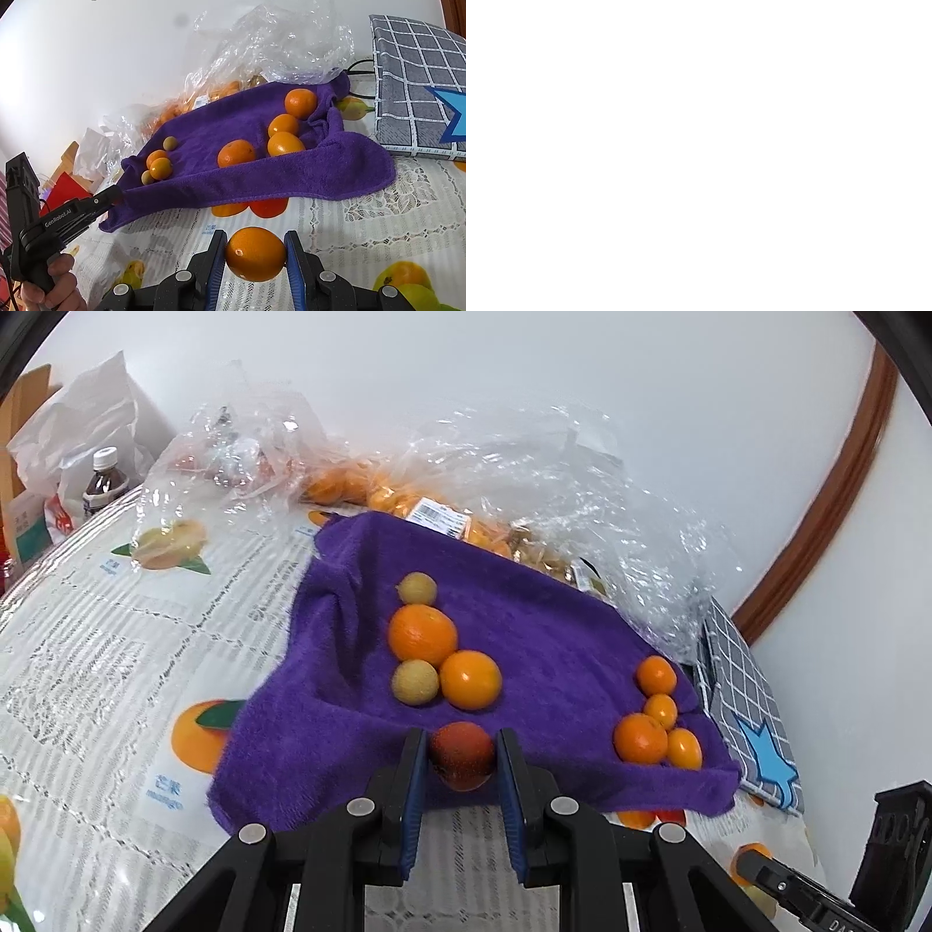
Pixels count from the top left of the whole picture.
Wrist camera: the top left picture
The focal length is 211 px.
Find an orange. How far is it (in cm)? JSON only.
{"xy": [255, 253], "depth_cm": 10.1}
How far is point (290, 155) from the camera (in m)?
0.162
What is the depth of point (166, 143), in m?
0.350
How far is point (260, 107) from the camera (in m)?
0.329
